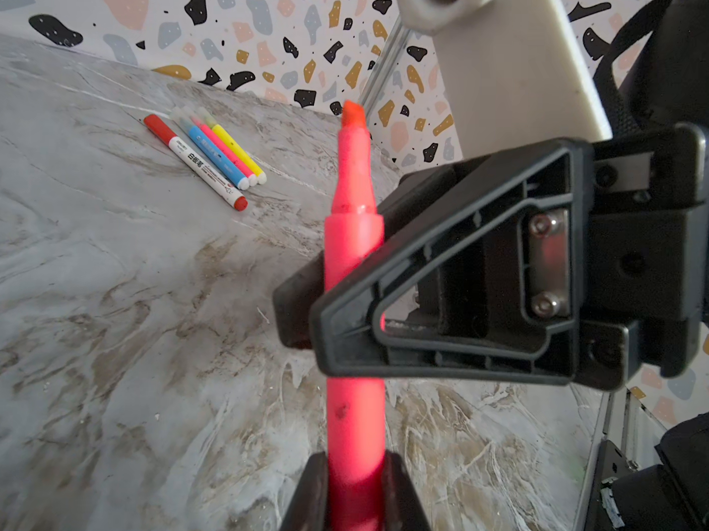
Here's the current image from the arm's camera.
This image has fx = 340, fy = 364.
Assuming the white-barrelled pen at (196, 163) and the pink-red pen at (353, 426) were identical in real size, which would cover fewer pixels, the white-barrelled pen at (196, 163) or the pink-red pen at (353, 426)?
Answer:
the white-barrelled pen
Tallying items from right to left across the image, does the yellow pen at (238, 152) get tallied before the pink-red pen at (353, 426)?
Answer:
no
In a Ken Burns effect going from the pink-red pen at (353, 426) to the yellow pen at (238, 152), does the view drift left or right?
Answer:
left
